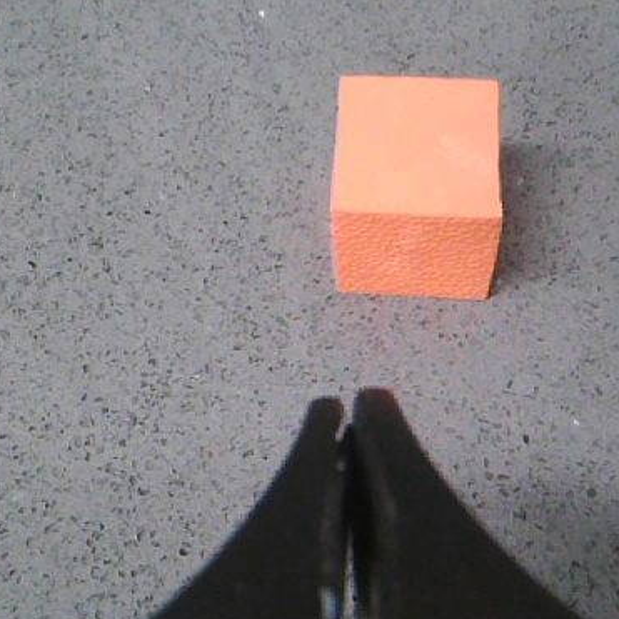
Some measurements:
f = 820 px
Moving straight along its axis, the tool tip reaches the level of the orange block after 171mm.
Relative to the jaws, the side-to-side position of the orange block is 18mm to the right.
